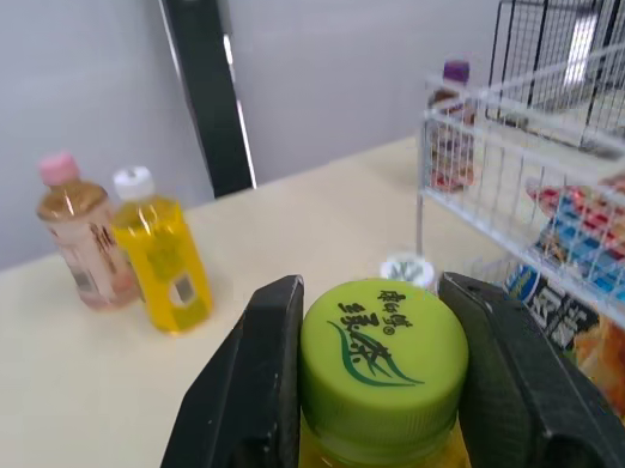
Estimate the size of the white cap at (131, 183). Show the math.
Physical size ≈ 2.9 cm
Endpoints: (115, 188), (152, 178)
Apparent size = √((152 − 115)² + (188 − 178)²) = 38 px
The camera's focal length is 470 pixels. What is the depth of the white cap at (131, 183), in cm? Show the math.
Depth = focal length × physical size / apparent size = 470 × 2.9 / 38 = 35.9 cm
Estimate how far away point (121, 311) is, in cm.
47.7
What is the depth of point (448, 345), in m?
0.080
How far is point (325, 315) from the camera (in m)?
0.085
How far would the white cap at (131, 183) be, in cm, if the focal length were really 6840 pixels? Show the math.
Depth = focal length × physical size / apparent size = 6840 × 2.9 / 38 = 522.0 cm
